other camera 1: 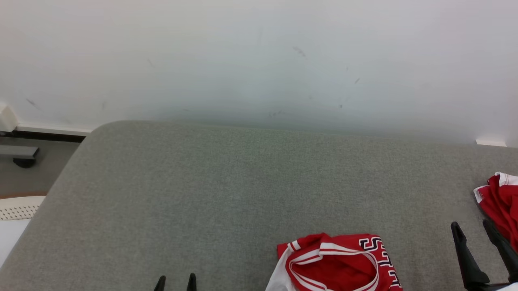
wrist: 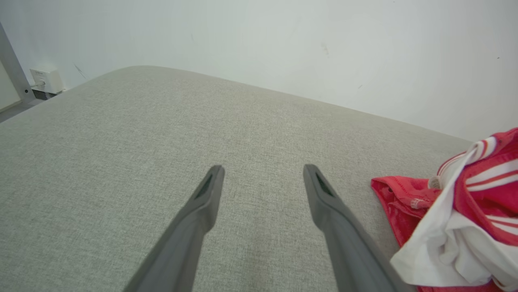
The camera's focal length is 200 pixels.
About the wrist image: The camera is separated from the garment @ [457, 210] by 0.141 metres.
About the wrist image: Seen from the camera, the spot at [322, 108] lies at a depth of 0.378 metres.
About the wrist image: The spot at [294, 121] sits 0.312 metres from the camera.
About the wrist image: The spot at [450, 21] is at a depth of 0.541 metres.
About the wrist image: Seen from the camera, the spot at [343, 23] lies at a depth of 0.566 metres.
